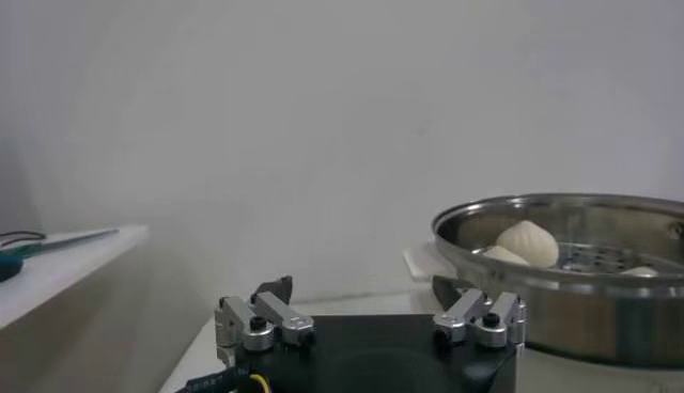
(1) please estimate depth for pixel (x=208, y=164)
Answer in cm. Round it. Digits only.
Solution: 67
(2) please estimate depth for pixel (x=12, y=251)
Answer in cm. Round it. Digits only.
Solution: 49
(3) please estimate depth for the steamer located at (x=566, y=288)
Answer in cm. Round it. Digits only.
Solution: 26
